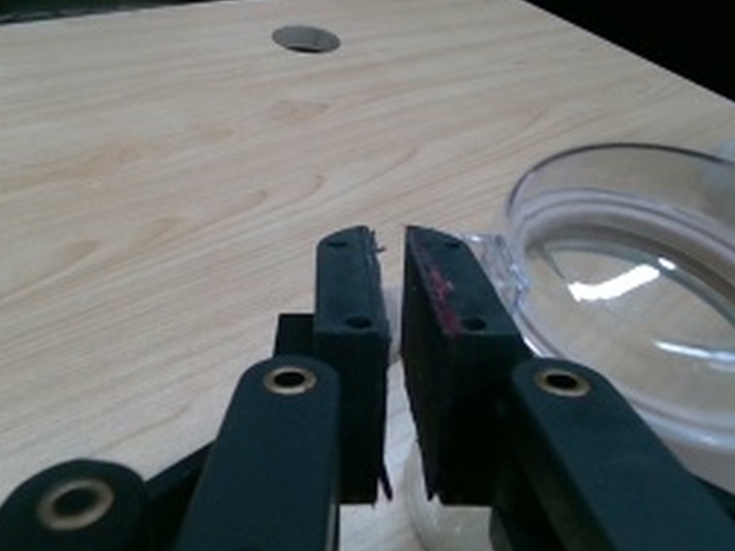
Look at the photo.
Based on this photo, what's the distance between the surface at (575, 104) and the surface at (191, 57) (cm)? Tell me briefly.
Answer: Best guess: 25.9 cm.
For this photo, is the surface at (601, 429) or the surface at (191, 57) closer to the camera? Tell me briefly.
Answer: The surface at (601, 429) is closer.
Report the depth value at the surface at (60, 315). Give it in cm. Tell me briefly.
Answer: Estimated at 23.0 cm.
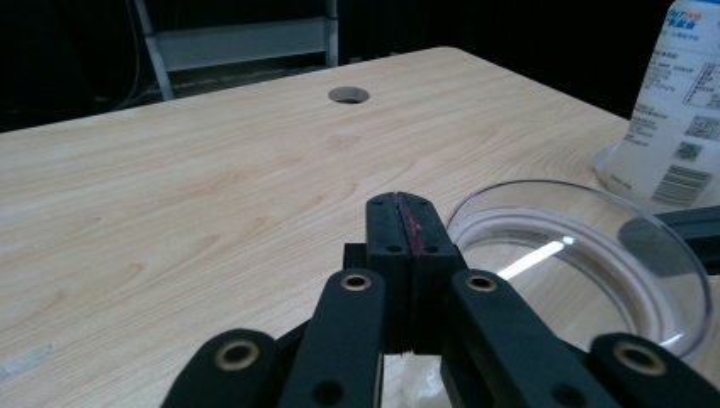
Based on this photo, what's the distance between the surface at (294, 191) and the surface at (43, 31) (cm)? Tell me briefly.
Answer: Best guess: 130.5 cm.
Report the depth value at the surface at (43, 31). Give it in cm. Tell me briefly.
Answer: Estimated at 110.0 cm.
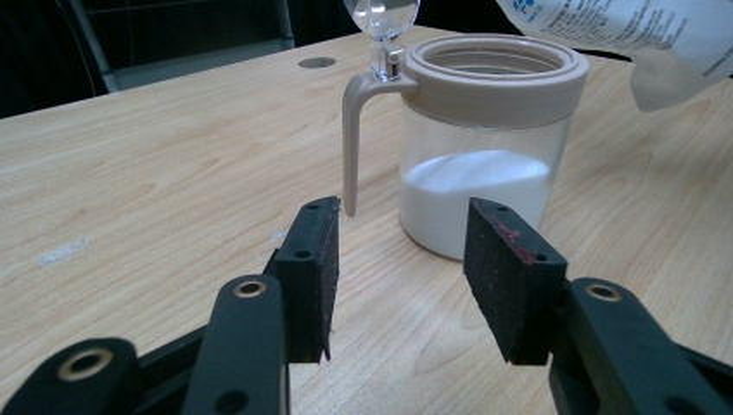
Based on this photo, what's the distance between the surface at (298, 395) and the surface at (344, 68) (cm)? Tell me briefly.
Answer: Best guess: 40.5 cm.
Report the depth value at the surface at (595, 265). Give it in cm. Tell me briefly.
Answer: Estimated at 18.9 cm.
